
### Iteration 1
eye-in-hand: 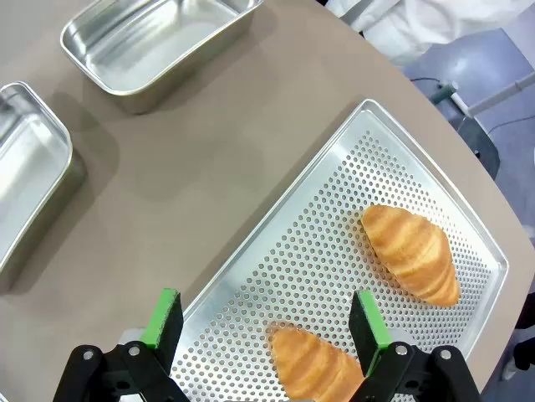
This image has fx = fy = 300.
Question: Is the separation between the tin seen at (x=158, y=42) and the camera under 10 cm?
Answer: No

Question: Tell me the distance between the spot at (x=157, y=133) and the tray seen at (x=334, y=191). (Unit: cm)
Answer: About 17.7 cm

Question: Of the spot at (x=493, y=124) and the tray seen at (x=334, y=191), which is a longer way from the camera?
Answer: The spot at (x=493, y=124)


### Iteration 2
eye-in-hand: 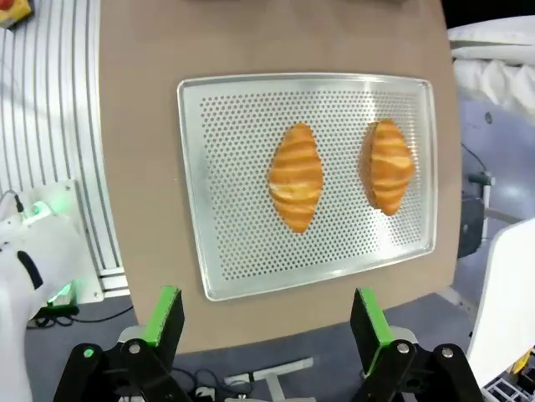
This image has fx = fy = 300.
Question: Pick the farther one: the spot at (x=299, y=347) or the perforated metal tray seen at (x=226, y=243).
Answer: The spot at (x=299, y=347)

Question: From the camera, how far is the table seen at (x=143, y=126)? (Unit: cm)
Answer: About 36.9 cm

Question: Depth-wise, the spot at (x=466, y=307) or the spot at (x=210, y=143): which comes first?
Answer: The spot at (x=210, y=143)

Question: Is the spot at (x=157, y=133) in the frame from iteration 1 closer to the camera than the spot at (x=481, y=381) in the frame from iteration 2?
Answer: Yes


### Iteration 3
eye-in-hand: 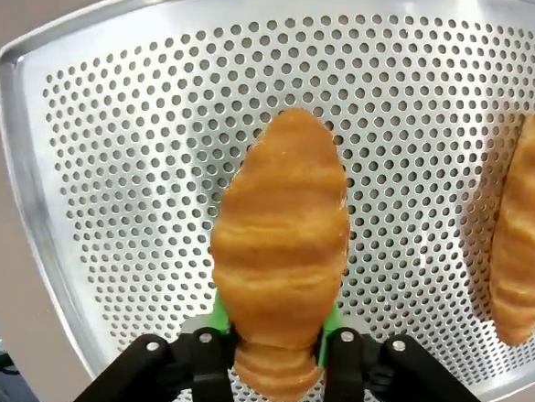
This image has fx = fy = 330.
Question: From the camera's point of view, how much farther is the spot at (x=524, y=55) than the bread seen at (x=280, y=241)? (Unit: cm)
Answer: About 2.1 cm


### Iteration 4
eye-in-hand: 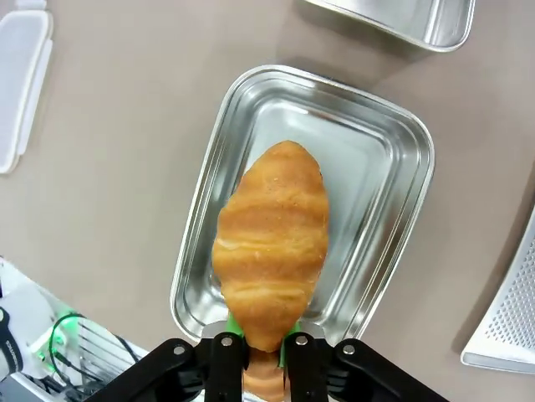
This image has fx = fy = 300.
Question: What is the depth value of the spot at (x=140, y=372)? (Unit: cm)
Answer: About 8.0 cm


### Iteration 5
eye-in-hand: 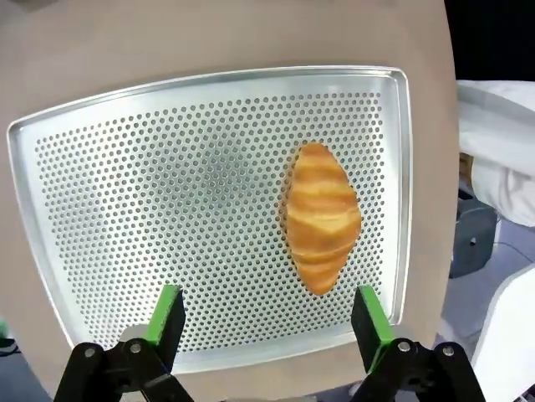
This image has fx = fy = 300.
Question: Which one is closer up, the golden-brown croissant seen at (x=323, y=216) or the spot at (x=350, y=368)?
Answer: The golden-brown croissant seen at (x=323, y=216)


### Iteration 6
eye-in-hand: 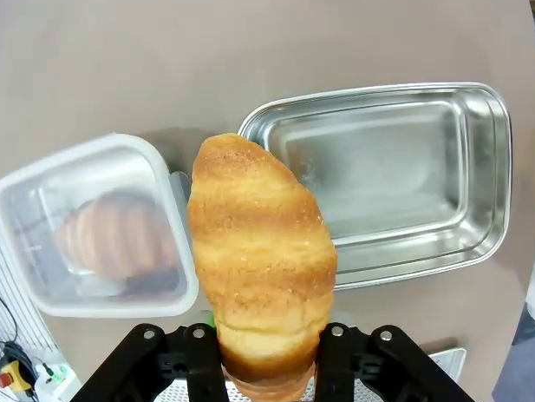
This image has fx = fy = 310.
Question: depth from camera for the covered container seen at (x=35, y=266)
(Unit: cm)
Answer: About 23.7 cm

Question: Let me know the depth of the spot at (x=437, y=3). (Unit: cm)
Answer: About 18.8 cm

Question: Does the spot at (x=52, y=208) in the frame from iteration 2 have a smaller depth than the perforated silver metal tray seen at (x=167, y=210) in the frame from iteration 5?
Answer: No

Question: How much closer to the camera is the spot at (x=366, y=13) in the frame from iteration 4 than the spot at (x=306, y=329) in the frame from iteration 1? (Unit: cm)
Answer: 7.9 cm

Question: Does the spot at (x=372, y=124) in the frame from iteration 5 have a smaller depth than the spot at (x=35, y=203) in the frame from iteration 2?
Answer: Yes

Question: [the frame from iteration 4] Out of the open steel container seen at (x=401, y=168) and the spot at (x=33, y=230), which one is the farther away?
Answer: The spot at (x=33, y=230)

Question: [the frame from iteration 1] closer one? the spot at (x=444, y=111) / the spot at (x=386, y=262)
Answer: The spot at (x=386, y=262)

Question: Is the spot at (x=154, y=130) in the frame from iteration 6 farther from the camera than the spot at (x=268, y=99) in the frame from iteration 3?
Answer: Yes

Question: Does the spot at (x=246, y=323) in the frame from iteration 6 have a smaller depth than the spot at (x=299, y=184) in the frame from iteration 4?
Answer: Yes

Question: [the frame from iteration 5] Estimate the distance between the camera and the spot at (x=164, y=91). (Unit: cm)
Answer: About 24.3 cm

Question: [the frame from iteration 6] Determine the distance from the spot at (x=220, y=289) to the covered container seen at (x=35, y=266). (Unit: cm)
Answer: About 25.3 cm

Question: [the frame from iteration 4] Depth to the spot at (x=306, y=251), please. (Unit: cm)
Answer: About 11.1 cm

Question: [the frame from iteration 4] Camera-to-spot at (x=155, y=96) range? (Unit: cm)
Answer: About 21.9 cm

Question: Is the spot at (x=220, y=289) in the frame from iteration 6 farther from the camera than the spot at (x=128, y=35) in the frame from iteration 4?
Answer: No

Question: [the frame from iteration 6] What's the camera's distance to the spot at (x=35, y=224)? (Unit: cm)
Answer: About 24.4 cm

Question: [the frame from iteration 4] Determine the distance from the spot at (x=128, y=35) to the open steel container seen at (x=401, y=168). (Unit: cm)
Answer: About 23.8 cm

